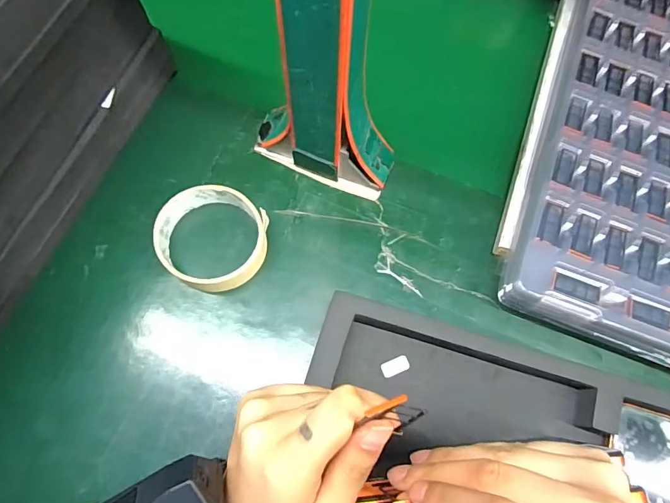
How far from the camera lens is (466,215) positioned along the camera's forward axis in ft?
1.240

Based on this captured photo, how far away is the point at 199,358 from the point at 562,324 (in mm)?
286

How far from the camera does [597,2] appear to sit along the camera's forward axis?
427mm

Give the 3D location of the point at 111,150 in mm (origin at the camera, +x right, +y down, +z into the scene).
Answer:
(-185, -82, 383)

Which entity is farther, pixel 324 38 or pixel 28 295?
pixel 28 295

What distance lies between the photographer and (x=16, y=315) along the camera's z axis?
1.115ft

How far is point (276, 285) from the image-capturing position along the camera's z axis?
1.151ft

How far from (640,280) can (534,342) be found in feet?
0.303

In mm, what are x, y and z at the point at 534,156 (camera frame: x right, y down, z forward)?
(182, -84, 378)

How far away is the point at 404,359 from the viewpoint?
313 mm

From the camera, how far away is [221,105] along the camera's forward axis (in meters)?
0.412

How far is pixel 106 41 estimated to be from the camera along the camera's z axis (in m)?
0.346

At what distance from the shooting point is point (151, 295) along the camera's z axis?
34.9 cm

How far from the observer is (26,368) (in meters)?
0.328

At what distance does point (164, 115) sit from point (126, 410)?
0.255m

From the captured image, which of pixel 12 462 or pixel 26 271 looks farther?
pixel 26 271

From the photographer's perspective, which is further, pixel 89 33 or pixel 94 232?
pixel 94 232

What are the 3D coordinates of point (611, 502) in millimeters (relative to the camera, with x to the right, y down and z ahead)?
(113, 103, 156)

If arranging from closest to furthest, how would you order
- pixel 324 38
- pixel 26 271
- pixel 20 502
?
pixel 324 38
pixel 20 502
pixel 26 271

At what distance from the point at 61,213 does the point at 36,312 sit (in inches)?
3.11

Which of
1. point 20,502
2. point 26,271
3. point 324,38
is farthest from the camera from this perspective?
point 26,271

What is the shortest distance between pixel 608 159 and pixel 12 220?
46.4cm

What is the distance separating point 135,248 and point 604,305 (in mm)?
376
